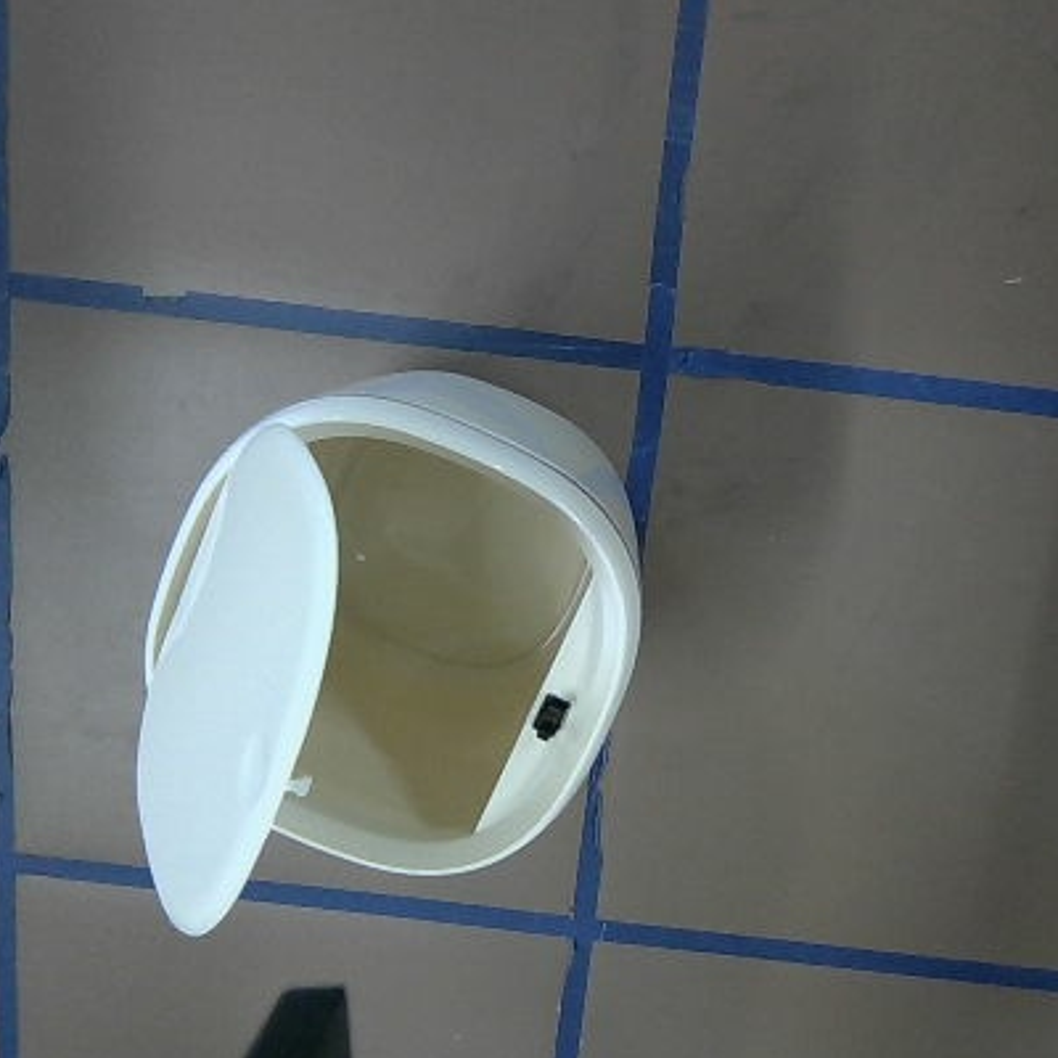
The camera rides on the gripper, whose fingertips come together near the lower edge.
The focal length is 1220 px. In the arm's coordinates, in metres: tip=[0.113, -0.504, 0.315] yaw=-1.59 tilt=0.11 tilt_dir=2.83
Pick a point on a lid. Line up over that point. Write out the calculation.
Lid: at (234, 689)
Spot straight below the gripper: (684, 552)
Offset right in the image ≈ -0.109 m
Offset up in the image ≈ 0.004 m
Image right, in the arm's axes = (cos(yaw), sin(yaw)) = (cos(-1.59), sin(-1.59)) = (-0.019, -1.000)
Image up, in the arm's axes = (-sin(yaw), cos(yaw)) = (1.000, -0.019)
Move = offset right · image right + offset up · image up = -0.109 · (-0.019, -1.000) + 0.004 · (1.000, -0.019) = (0.006, 0.109) m
Goal = tip + move = (0.113, -0.504) + (0.006, 0.109) = (0.119, -0.395) m
Distance to move = √(0.006² + 0.109²) = 0.109 m
Lined up to begin with (within 0.02 m)? 0.109 ≥ 0.02, so no
